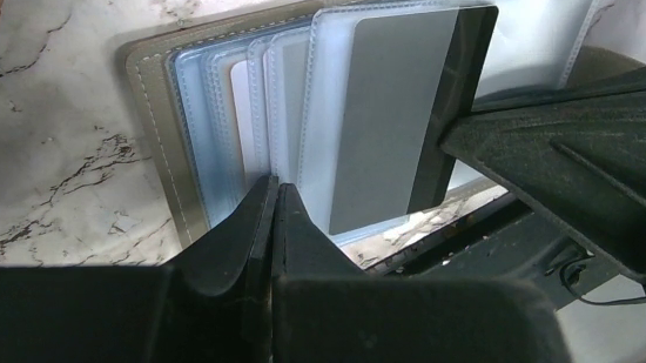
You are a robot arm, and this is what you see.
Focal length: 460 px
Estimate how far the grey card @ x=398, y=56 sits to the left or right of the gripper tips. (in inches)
Just about 1.5 in to the right.
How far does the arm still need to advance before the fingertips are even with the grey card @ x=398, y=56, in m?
Around 0.030 m to go.
